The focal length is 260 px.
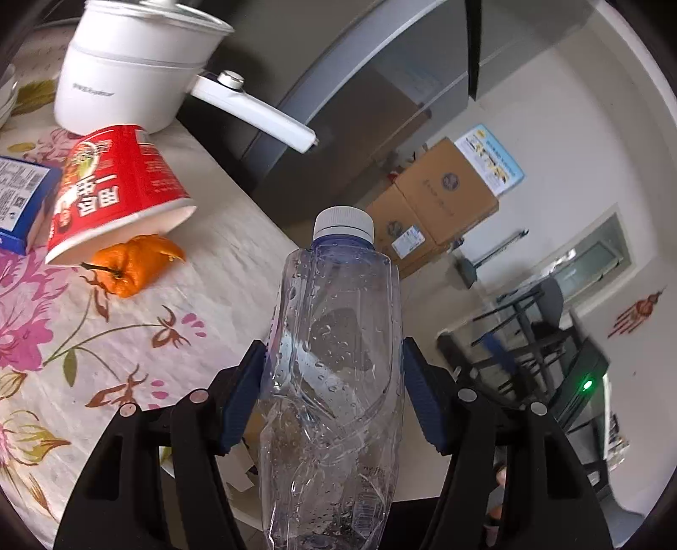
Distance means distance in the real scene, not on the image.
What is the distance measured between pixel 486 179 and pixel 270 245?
2.803 ft

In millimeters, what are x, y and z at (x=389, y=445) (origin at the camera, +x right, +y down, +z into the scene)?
(22, 66, 87)

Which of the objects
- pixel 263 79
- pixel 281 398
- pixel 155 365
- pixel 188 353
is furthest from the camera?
pixel 263 79

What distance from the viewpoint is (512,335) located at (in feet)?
7.864

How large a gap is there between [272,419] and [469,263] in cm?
259.0

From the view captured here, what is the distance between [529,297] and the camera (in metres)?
1.476

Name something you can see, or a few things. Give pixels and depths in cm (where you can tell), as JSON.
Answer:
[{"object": "orange peel", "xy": [131, 267], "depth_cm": 15.3}, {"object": "floral tablecloth", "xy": [76, 339]}, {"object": "crumpled clear plastic bottle", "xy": [334, 381]}, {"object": "white electric pot", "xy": [136, 76]}, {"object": "red instant-noodle cup", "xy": [114, 191]}, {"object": "blue box", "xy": [21, 199]}]

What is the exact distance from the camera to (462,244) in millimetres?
2288

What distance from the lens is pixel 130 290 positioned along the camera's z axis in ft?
0.513

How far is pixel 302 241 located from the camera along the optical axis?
87.7 centimetres

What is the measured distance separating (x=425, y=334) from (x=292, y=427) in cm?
122.2

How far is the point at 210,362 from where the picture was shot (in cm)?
18.8

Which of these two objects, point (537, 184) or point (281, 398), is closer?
point (281, 398)

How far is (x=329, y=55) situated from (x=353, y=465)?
484 millimetres

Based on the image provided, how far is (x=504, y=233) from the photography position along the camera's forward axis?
2114mm

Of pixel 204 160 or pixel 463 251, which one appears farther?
pixel 463 251

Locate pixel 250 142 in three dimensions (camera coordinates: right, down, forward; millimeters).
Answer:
(-156, -259, 427)

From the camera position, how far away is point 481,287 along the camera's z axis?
95.60 inches
